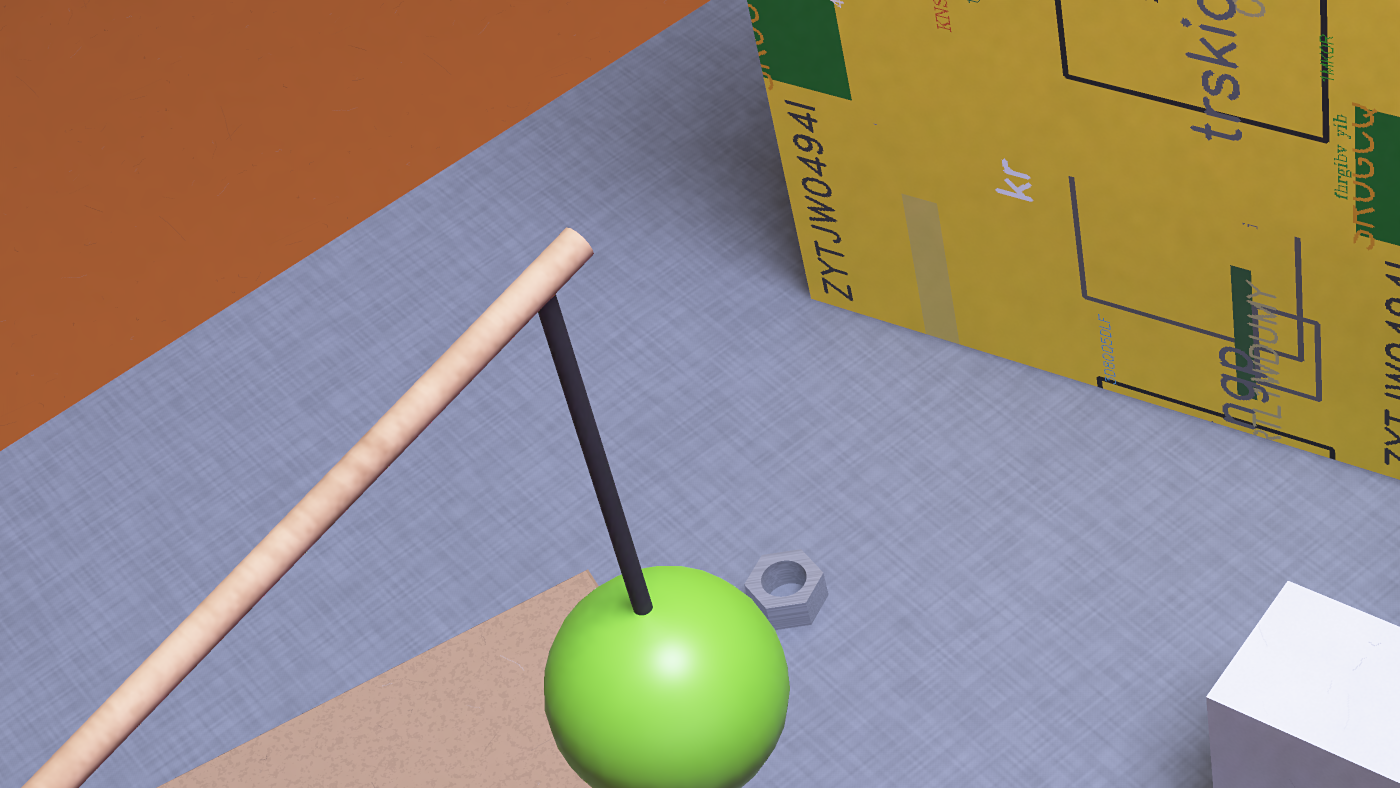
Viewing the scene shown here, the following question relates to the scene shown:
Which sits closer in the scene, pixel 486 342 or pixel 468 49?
pixel 486 342

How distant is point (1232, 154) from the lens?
0.69 meters

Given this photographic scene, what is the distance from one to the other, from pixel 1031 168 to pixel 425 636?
0.22 metres

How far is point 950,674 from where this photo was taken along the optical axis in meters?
0.73

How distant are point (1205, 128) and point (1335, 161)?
0.04 m

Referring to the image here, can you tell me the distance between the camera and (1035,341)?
2.594ft

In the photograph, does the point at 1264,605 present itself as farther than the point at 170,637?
Yes

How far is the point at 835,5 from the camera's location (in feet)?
2.40

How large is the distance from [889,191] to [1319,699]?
21.6 cm

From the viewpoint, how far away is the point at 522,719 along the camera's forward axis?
67.3 cm

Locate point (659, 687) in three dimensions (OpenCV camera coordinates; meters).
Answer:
(-0.006, 0.045, 0.420)

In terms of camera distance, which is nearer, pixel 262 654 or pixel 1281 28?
pixel 1281 28

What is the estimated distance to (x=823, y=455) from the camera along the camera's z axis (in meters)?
0.79

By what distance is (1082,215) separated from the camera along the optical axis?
0.74 metres

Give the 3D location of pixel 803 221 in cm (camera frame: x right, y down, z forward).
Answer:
(3.1, -5.1, 81.0)

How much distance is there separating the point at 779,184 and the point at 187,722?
0.845ft

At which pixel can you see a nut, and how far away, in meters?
[783, 574], 0.759 meters

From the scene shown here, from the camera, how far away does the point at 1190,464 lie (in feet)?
2.51
